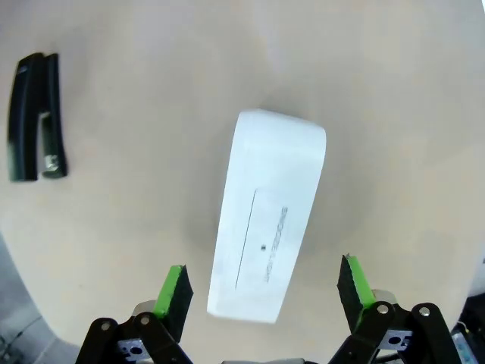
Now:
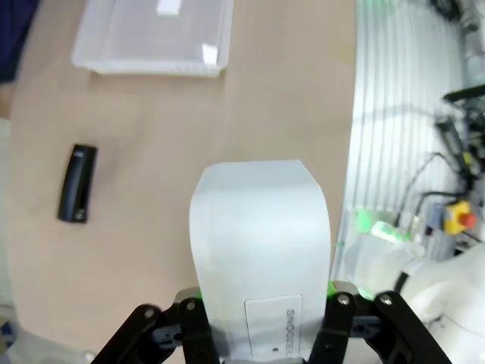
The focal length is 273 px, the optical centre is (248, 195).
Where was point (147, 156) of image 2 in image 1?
[127, 30]
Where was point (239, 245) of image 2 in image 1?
moved
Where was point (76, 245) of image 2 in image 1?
[67, 213]
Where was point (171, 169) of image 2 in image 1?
[172, 33]
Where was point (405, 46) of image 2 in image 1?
out of view
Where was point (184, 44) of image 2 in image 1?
out of view
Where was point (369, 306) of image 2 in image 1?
on the gripper
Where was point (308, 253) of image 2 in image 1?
moved
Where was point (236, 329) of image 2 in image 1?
moved
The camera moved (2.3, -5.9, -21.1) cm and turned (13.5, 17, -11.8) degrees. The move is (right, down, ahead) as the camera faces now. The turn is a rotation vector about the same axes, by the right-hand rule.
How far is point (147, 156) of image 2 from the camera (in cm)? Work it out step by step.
Same point in image 1: (127, 30)
Lens distortion: too large to triangulate
Depth by eye ≈ 39.0 cm
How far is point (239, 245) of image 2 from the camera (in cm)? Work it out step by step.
Same point in image 1: it moved, so can't triangulate
Depth by eye ≈ 8.6 cm
